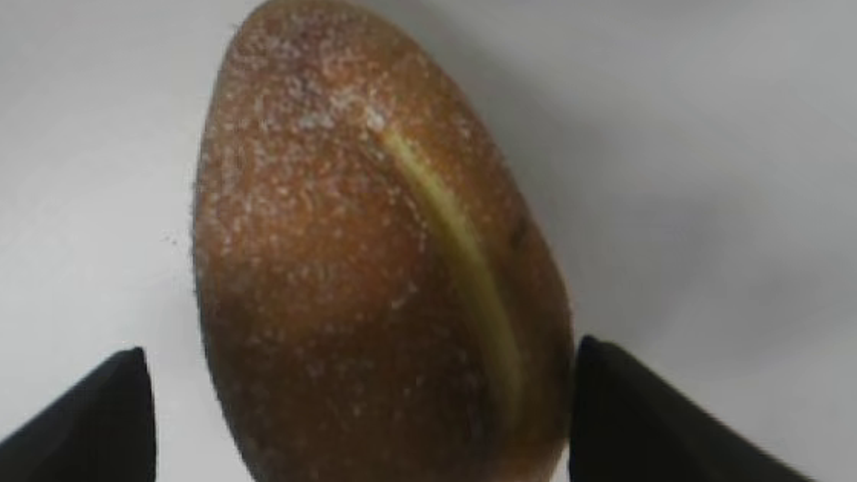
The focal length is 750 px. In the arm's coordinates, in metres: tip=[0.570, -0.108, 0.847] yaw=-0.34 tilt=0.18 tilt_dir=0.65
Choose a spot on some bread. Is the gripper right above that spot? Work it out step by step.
Bread: pixel (368, 312)
Spot straight below the gripper: (363, 395)
Error right in the image ≈ 0.000 m
Error up in the image ≈ 0.015 m
Image right, in the arm's axes = (cos(yaw), sin(yaw)) = (cos(-0.34), sin(-0.34)) = (0.943, -0.333)
Image up, in the arm's axes = (-sin(yaw), cos(yaw)) = (0.333, 0.943)
Move = error right * image right + error up * image up = 0.000 * (0.943, -0.333) + 0.015 * (0.333, 0.943) = (0.005, 0.014) m
Target = tip + move = (0.570, -0.108) + (0.005, 0.014) = (0.575, -0.094) m
Length of the move = sqrt(0.005^2 + 0.014^2) = 0.015 m
Lined up (within 0.02 m)? 0.015 < 0.02, so yes
